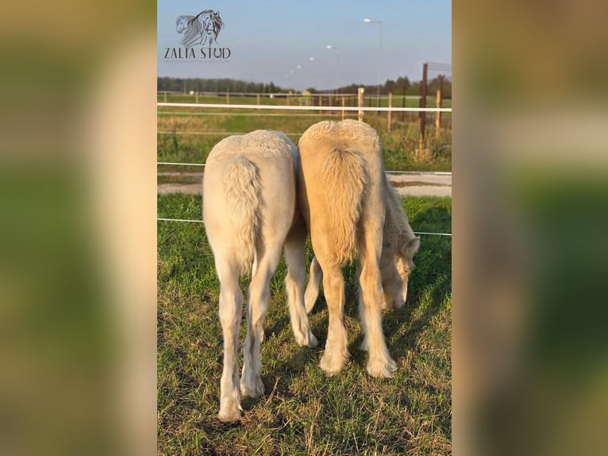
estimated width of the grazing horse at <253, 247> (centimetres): 34
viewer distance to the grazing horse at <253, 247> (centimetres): 285
